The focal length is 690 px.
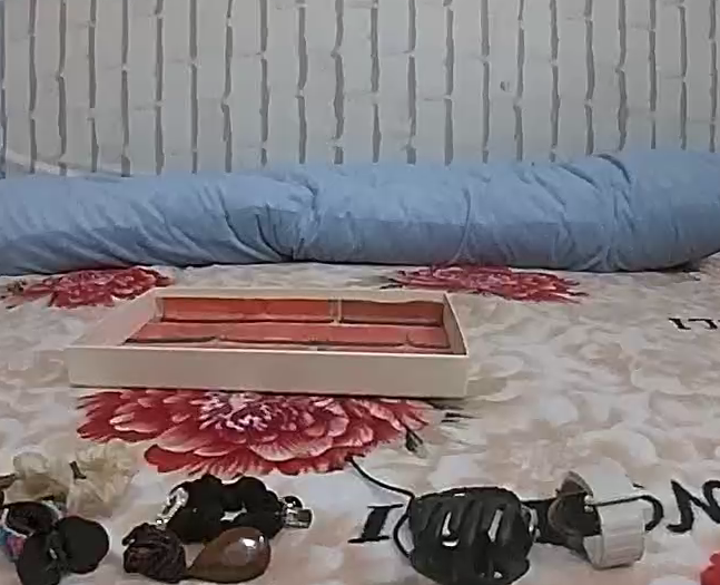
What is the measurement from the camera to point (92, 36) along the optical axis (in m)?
1.455

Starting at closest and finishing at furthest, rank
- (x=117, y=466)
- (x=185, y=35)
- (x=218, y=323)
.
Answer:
1. (x=117, y=466)
2. (x=218, y=323)
3. (x=185, y=35)

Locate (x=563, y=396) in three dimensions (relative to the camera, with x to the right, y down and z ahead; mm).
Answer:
(159, 78, 517)

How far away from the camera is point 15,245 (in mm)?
1090

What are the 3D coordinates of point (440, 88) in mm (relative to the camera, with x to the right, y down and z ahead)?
(174, -460, 1489)

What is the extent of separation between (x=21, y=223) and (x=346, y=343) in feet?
2.442

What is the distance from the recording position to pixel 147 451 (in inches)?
16.65

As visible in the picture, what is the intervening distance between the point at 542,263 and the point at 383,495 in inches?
31.04

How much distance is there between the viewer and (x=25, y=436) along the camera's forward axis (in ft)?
1.451

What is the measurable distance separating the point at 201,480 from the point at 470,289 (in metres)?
0.617

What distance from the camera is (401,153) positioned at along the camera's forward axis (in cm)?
151.7

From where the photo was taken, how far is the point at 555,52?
4.819 ft

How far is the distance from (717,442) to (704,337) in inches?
12.64

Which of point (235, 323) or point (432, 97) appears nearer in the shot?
point (235, 323)

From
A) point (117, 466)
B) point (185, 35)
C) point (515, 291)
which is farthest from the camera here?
point (185, 35)

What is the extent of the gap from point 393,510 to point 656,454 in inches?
7.27

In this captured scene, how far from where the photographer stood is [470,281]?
38.85 inches

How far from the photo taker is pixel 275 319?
75.1cm

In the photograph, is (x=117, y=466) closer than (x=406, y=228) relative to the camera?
Yes

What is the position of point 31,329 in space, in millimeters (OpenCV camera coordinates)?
(-372, 31, 716)

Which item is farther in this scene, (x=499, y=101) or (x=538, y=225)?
(x=499, y=101)

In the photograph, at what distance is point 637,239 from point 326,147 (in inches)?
28.62

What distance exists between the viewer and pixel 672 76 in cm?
147.0
